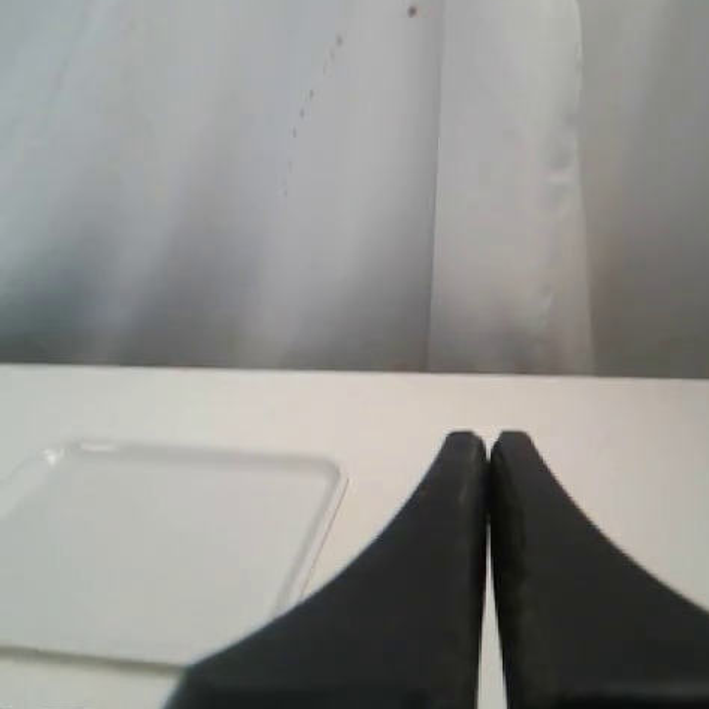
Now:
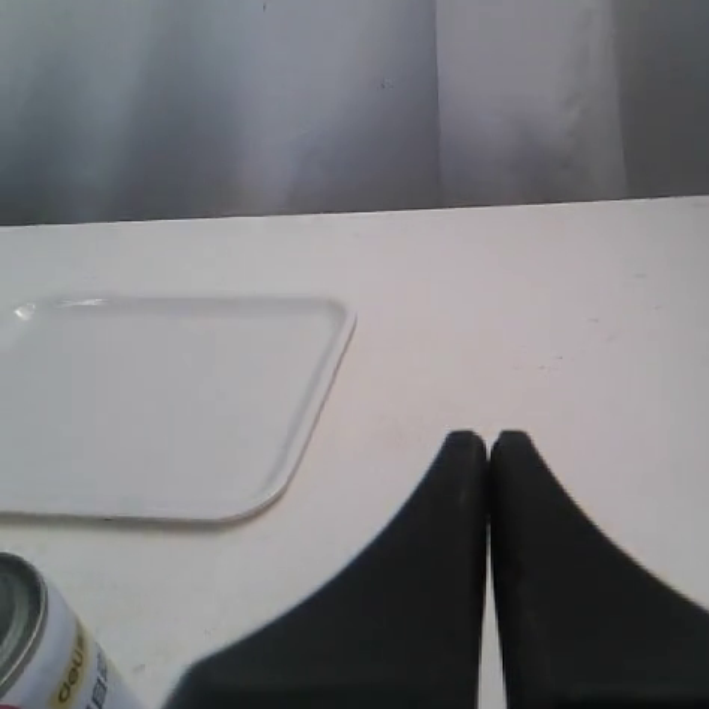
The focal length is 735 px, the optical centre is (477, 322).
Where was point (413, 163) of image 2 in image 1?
[406, 327]
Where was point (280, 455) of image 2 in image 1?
[272, 611]
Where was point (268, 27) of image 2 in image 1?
[290, 208]
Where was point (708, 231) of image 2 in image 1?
[660, 414]
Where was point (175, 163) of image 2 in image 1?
[191, 313]
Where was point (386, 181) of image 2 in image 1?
[380, 340]
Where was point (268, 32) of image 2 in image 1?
[289, 212]
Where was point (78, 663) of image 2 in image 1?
out of view
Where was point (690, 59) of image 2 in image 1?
[651, 256]
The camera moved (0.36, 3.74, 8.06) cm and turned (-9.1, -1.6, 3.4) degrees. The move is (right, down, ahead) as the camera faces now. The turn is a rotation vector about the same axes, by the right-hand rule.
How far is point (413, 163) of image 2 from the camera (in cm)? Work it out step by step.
In image 1: (406, 327)
Lens distortion: small
Without the rotation = (406, 327) rotated by (9.1, 1.6, -3.4) degrees = (423, 213)
Parallax in y = 213 − 163 = 50 px
Pixels from centre = 213 − 322 = -109 px
Depth = (focal length × move down − pixels from centre × move ahead) / parallax = (735 × 3.74 − (-109) × 8.06) / 50 = (2748.9 − (-878.54)) / 50 = 3627.44 / 50 = 72.5 cm
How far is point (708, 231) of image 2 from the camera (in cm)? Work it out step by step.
In image 1: (660, 414)
Lens distortion: small
Without the rotation = (660, 414) rotated by (9.1, 1.6, -3.4) degrees = (682, 285)
Parallax in y = 285 − 231 = 54 px
Pixels from centre = 285 − 322 = -37 px
Depth = (focal length × move down − pixels from centre × move ahead) / parallax = (735 × 3.74 − (-37) × 8.06) / 54 = (2748.9 − (-298.22)) / 54 = 3047.12 / 54 = 56.4 cm
